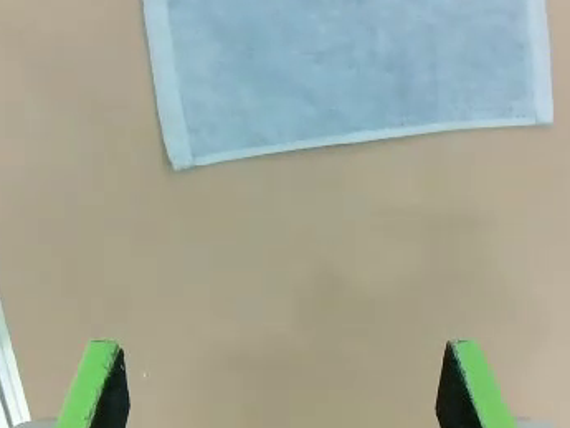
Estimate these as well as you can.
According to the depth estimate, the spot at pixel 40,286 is 44 centimeters from the camera.
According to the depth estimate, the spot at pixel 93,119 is 43 centimeters from the camera.
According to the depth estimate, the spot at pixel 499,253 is 52 centimeters from the camera.
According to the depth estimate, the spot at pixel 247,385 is 49 centimeters from the camera.
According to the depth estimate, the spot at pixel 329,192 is 48 centimeters from the camera.
